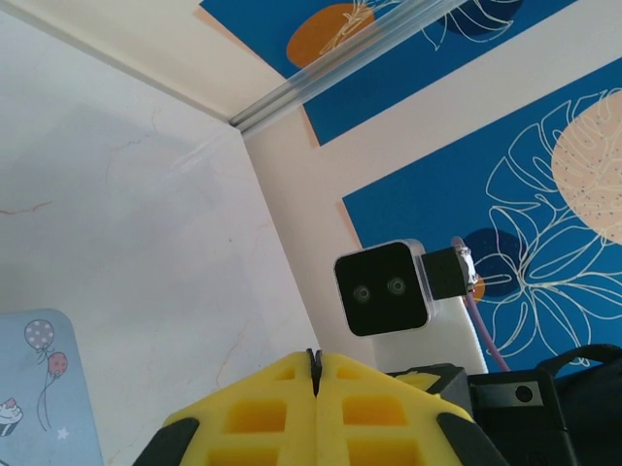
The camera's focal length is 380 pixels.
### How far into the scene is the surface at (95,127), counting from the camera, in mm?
424 millimeters

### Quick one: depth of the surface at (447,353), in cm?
17.9 centimeters

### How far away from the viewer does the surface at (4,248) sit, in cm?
28.9 centimeters

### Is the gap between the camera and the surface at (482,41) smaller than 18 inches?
No

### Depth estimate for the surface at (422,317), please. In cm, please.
17.4 centimeters

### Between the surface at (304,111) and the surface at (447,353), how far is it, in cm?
65.8 centimeters

